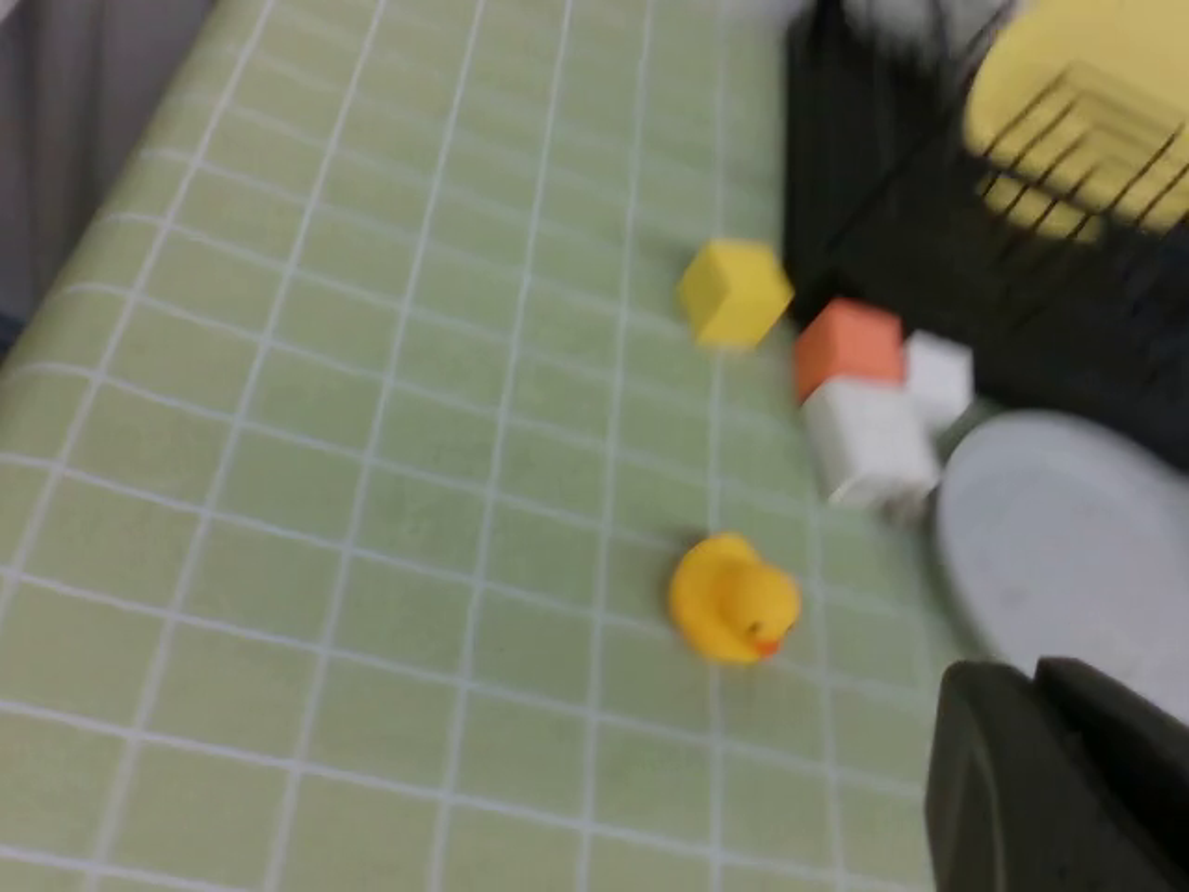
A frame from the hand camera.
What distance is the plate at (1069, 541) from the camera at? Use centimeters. 54.8 centimeters.
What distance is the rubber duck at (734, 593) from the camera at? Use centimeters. 41.7 centimeters.
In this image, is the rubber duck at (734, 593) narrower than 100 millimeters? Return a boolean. True
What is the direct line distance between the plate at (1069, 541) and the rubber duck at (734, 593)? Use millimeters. 222 millimeters.
